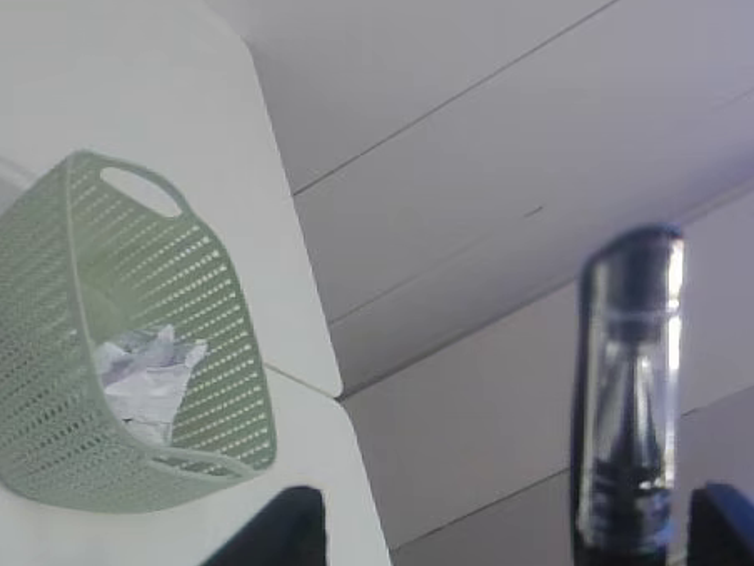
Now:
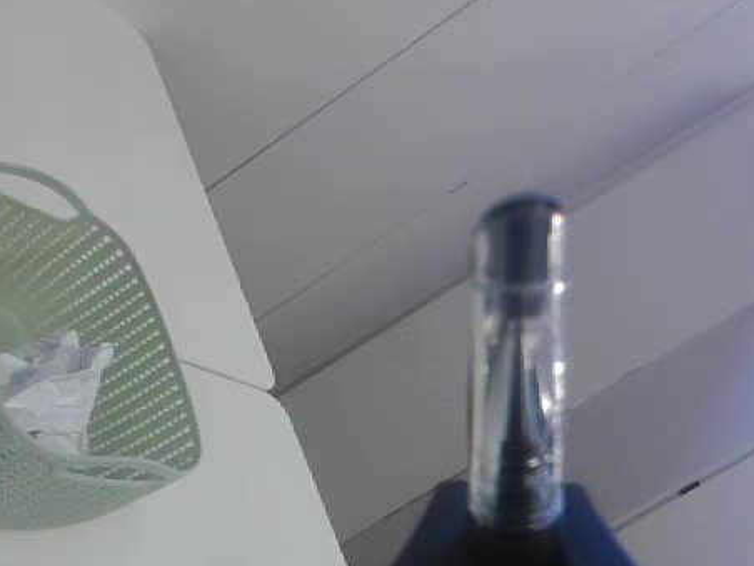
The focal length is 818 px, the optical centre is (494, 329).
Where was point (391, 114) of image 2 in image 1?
[473, 135]
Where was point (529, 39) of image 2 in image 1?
[617, 71]
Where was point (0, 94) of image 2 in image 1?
[115, 93]
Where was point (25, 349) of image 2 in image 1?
[124, 339]
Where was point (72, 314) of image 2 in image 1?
[166, 308]
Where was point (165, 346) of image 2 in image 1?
[251, 347]
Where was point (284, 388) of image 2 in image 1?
[347, 394]
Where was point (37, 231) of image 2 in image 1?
[142, 226]
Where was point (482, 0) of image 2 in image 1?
[574, 31]
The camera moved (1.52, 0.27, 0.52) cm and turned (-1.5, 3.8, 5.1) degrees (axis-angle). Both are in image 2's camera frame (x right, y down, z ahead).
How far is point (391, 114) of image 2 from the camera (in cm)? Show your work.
Match in image 1: (473, 135)
Lens distortion: small
With the camera's turn undone = (473, 135) rotated by (1.5, -3.8, -5.1) degrees = (400, 116)
Disparity in x = 400 - 391 = 9 px, too small to triangulate
Depth ~ 146.1 cm
